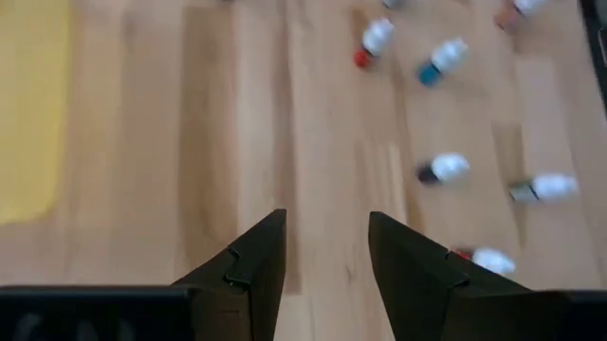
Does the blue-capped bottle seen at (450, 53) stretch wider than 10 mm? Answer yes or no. Yes
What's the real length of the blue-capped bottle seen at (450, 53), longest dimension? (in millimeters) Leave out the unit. 45
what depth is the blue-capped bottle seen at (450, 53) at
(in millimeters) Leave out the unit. 235
